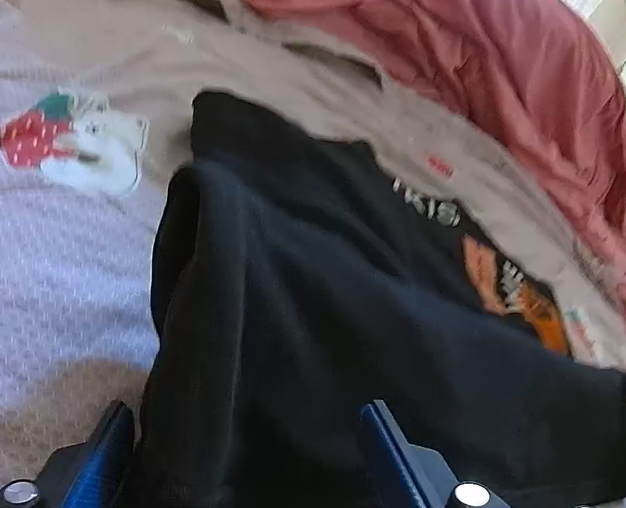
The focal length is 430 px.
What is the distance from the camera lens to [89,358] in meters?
0.127

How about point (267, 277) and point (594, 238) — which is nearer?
point (267, 277)

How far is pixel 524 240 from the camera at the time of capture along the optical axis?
538mm

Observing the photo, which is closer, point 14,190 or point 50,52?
point 14,190

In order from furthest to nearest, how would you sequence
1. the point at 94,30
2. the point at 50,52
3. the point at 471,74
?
the point at 471,74, the point at 94,30, the point at 50,52

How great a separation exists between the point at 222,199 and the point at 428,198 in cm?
31.1

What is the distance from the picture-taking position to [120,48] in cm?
28.7

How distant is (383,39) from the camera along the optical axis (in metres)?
0.604

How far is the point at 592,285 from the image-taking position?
2.343ft

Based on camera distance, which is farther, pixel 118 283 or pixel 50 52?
pixel 50 52

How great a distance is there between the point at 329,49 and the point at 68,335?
491mm

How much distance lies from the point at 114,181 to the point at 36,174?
41 mm

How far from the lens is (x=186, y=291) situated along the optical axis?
0.098 meters

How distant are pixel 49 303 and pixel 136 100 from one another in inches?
6.79

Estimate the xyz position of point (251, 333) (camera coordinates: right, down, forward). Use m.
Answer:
(-0.017, 0.022, 0.118)

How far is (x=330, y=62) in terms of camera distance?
20.56 inches

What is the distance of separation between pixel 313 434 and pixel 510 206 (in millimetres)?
577

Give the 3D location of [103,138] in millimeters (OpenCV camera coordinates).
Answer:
(-114, -68, 214)

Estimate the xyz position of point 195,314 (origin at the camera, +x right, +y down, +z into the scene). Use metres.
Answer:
(-0.027, 0.014, 0.095)

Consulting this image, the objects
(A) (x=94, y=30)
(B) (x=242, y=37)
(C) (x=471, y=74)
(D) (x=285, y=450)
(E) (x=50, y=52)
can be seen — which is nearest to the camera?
(D) (x=285, y=450)

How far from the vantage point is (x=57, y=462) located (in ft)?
0.230

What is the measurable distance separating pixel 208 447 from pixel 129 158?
0.582ft

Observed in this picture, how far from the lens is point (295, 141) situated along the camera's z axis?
0.253 meters
